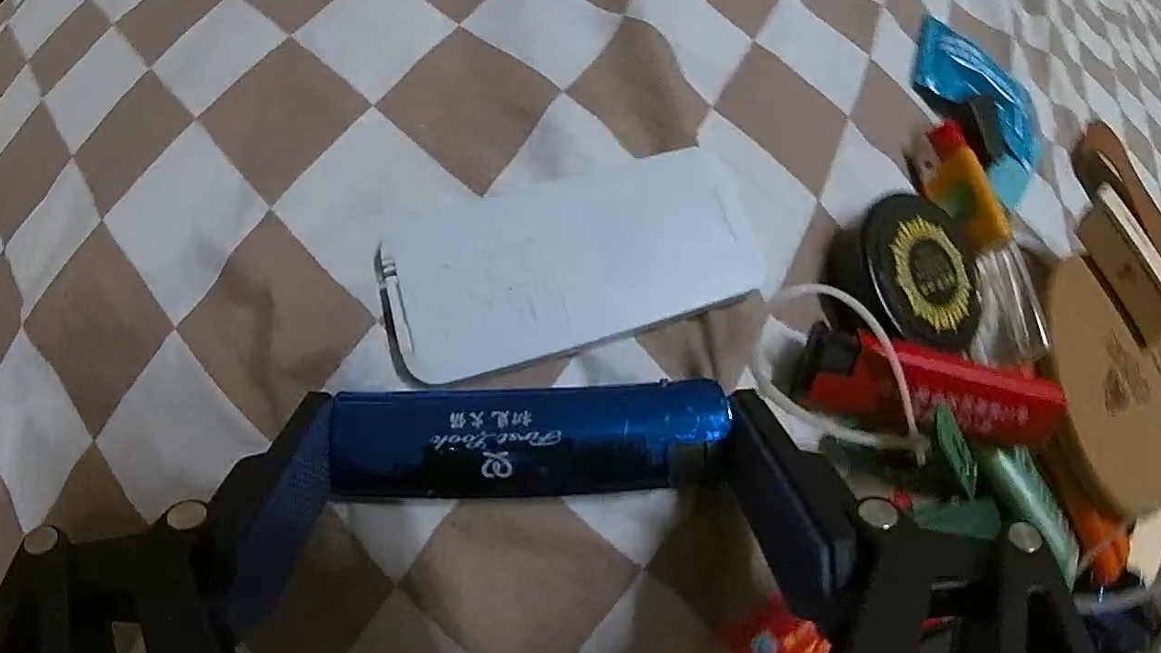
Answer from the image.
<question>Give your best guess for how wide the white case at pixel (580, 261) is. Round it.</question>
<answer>4 centimetres</answer>
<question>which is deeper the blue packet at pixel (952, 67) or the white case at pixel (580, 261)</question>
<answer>the blue packet</answer>
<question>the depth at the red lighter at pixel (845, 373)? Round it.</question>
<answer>11 centimetres</answer>
